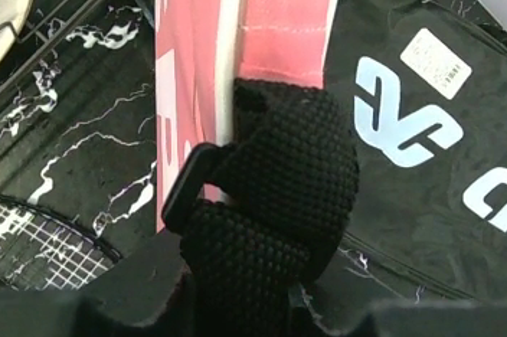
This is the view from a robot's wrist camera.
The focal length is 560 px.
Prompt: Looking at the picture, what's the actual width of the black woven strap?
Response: Around 3 cm.

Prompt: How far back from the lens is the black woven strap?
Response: Around 9 cm.

